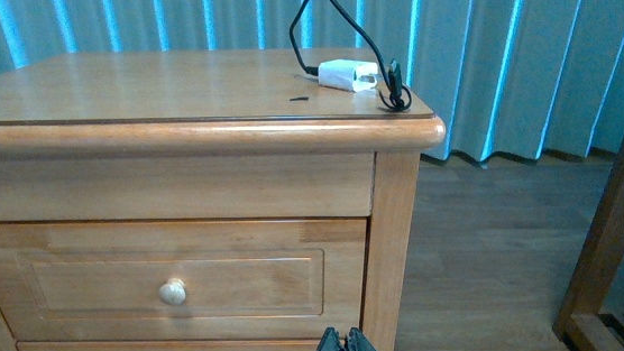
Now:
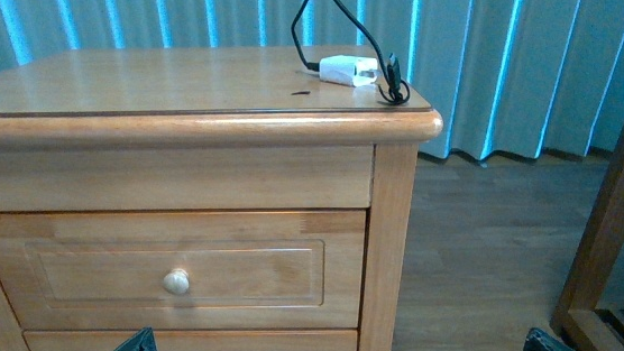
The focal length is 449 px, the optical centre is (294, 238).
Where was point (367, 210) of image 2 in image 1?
[368, 218]
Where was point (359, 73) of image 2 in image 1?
[359, 78]
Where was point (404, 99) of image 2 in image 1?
[406, 105]
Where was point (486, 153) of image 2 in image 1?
[486, 154]
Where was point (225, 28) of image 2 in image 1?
[223, 30]
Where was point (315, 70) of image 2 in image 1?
[314, 74]
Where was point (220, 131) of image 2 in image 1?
[216, 139]
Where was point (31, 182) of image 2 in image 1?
[23, 191]
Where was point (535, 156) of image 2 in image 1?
[536, 157]
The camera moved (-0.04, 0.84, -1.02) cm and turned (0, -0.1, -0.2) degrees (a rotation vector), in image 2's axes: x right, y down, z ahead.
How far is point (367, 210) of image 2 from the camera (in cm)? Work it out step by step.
In image 1: (368, 218)
Lens distortion: small
Corrected for the turn = (368, 218) rotated by (0, 0.1, 0.2) degrees = (369, 218)
Shift in y = 218 - 210 = 8 px, too small to triangulate
Estimated depth: about 41.0 cm
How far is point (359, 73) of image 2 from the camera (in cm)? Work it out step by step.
In image 1: (359, 78)
Lens distortion: small
Corrected for the turn = (359, 78) rotated by (0, 0.1, 0.2) degrees = (360, 78)
Shift in y = 78 - 73 = 5 px, too small to triangulate
Estimated depth: about 42.3 cm
